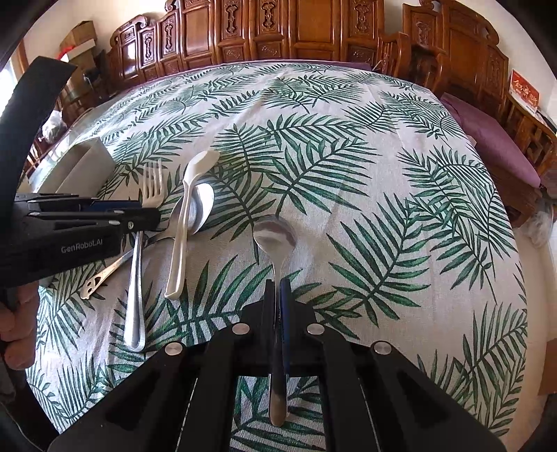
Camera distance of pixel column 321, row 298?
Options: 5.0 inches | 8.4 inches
5.0 inches
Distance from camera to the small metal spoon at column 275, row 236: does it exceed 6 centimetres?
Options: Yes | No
Yes
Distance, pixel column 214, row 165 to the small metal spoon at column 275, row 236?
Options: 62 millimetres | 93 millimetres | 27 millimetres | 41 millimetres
93 millimetres
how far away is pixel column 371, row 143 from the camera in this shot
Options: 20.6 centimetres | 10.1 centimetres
20.6 centimetres
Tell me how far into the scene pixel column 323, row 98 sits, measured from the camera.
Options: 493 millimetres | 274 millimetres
274 millimetres
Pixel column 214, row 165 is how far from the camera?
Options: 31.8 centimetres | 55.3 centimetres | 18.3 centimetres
18.3 centimetres
